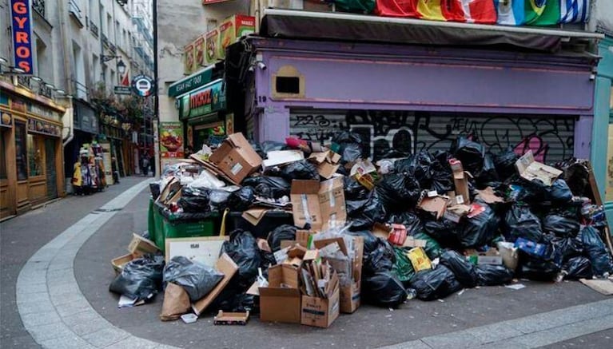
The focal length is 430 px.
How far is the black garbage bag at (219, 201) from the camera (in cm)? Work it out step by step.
Edges: (208, 194), (231, 194)
Physical size: about 25.5 cm
Size in the image = 231 - 208 = 23 px
Distance = focal length * physical size / size in the image = 430 * 25.5 / 23 = 476.7 cm
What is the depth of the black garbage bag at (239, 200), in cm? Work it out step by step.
Edges: (228, 199), (255, 199)
Physical size: about 31.5 cm
Size in the image = 255 - 228 = 27 px
Distance = focal length * physical size / size in the image = 430 * 31.5 / 27 = 501.7 cm
